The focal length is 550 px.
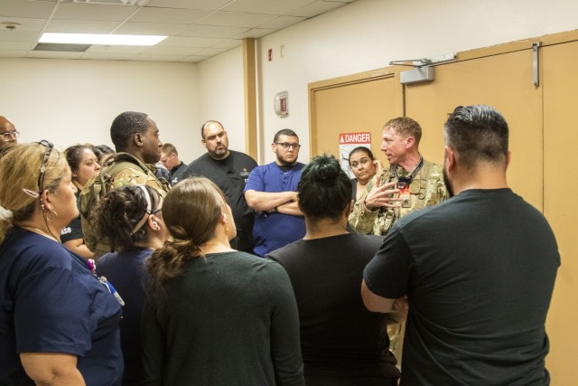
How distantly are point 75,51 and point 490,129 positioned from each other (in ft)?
20.3

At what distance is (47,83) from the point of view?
700cm

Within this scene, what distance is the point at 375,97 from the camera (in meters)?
4.45

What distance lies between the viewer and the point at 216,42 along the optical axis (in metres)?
6.33

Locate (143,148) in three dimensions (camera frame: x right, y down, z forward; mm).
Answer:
(-772, -234, 2918)

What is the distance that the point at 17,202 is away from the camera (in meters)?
1.53

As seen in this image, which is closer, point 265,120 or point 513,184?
point 513,184

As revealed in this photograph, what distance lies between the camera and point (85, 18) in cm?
498

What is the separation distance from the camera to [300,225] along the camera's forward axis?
3.83m

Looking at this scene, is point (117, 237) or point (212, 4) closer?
point (117, 237)

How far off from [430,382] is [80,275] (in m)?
0.99

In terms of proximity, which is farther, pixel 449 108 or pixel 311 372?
pixel 449 108

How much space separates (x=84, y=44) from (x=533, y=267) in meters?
5.98

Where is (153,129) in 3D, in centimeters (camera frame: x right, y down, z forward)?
(-73, -34, 296)

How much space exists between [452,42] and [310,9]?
1.58m

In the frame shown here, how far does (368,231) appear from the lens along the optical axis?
3049 mm

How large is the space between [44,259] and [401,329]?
232cm

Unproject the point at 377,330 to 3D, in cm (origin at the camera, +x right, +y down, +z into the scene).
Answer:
(28, 44, 177)

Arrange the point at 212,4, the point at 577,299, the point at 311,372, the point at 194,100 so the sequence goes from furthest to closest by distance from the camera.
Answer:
1. the point at 194,100
2. the point at 212,4
3. the point at 577,299
4. the point at 311,372

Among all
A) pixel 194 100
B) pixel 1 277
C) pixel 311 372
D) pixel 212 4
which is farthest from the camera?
pixel 194 100

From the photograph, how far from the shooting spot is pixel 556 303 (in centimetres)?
317

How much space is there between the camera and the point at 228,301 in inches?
58.5

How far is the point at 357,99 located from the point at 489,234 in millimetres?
3362
